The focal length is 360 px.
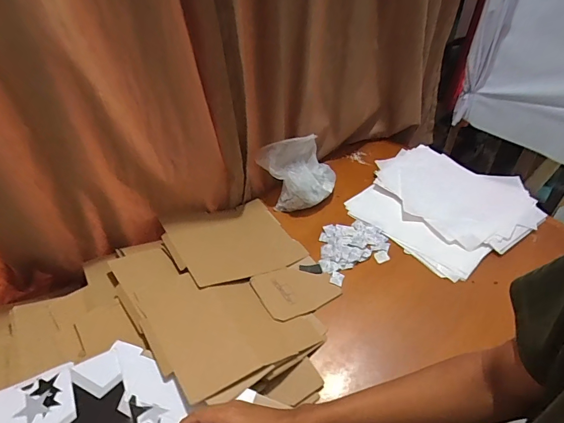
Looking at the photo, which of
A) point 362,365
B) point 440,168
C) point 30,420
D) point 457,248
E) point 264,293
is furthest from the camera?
point 440,168

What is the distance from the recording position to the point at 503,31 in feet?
3.988

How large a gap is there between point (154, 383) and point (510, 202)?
1007 mm

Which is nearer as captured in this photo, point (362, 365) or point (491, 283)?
point (362, 365)

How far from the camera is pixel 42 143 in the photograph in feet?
2.112

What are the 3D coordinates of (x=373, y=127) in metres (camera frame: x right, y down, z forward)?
(0.314, -0.290, 1.248)

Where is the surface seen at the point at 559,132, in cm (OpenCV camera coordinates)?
(88.5, -25.1, 115.7)

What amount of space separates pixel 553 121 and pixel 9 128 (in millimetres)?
1436

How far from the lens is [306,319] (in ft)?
2.628

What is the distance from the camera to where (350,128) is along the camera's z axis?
118.9 cm

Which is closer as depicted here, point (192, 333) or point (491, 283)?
point (192, 333)

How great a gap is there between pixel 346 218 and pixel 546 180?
1543mm

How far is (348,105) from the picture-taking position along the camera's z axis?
108.8cm

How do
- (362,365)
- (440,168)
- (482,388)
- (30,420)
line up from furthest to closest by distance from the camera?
1. (440,168)
2. (362,365)
3. (30,420)
4. (482,388)

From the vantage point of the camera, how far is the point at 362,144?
1.291m

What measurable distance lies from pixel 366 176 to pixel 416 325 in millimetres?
513

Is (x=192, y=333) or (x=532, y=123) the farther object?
(x=532, y=123)

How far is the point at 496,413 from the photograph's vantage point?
412mm

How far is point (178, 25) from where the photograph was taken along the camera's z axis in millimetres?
648

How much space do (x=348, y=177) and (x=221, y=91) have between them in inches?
20.66

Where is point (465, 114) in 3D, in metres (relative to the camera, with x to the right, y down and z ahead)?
(0.712, -0.377, 1.406)

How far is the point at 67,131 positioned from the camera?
2.105ft

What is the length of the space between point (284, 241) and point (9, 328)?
616 mm
